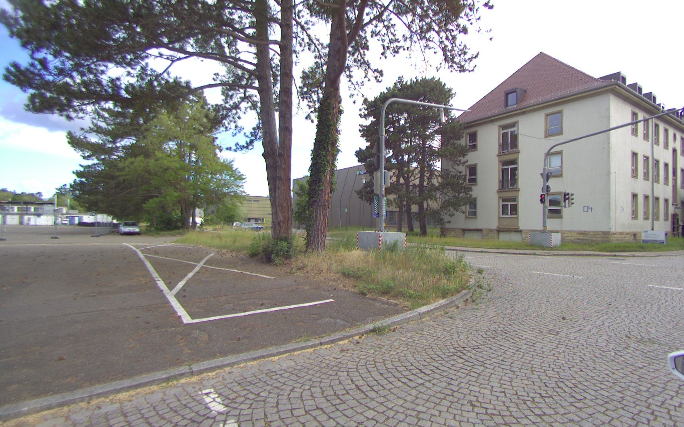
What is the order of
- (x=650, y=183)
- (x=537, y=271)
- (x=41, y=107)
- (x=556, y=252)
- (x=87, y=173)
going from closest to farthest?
(x=41, y=107), (x=537, y=271), (x=556, y=252), (x=650, y=183), (x=87, y=173)

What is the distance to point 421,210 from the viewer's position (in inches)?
1315

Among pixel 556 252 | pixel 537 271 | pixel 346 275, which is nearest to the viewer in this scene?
pixel 346 275

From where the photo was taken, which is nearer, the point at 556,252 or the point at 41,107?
the point at 41,107

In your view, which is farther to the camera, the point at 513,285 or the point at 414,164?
the point at 414,164

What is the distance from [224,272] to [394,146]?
27520mm

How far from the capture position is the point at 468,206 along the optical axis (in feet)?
125

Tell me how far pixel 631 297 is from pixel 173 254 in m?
12.8

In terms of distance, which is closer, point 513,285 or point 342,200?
point 513,285

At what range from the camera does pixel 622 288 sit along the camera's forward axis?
8173 mm

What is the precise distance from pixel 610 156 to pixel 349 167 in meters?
35.3

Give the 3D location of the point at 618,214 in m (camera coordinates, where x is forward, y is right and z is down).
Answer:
(29.05, 22.73, -0.10)

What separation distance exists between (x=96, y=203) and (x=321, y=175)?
3738 cm

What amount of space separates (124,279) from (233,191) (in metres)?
33.4

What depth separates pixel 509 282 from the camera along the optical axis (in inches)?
347

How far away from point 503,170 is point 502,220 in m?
5.41

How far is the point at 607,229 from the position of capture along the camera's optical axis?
27572 mm

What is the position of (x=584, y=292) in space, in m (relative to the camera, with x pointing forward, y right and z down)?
(7.63, 5.22, 1.60)

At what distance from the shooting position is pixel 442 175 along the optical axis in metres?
34.9

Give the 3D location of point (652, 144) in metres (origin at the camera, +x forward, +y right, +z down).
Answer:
(34.08, 29.89, -6.72)

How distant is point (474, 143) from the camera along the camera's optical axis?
1473 inches

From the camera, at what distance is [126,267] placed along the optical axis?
368 inches

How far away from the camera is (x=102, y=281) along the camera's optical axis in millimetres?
7607
